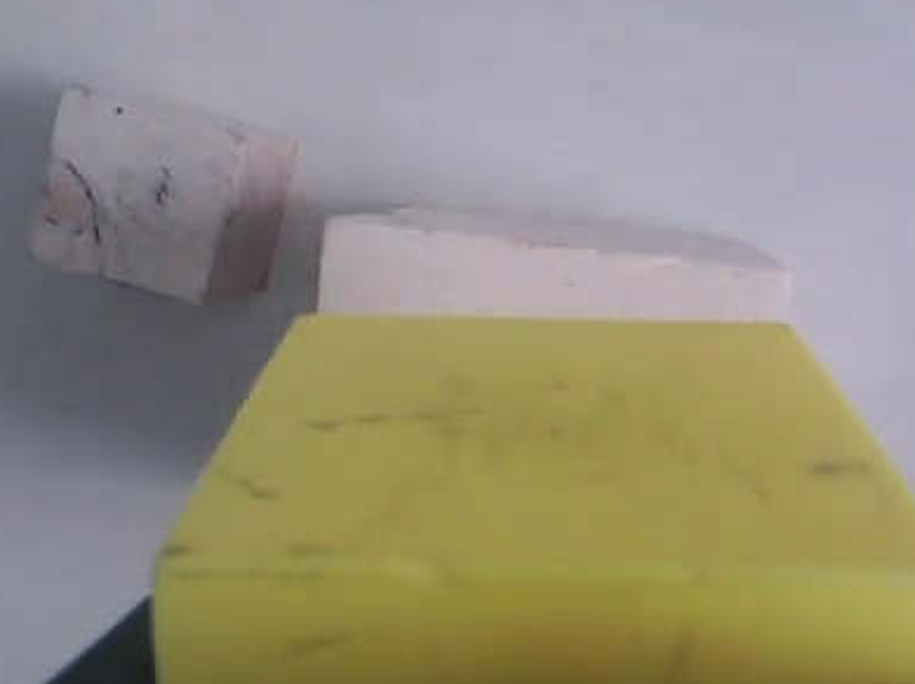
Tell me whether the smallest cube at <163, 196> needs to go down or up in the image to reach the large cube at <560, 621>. down
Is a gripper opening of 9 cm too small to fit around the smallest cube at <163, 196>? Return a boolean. false
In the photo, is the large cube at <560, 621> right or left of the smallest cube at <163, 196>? right
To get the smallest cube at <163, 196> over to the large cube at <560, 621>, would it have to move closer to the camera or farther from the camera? closer
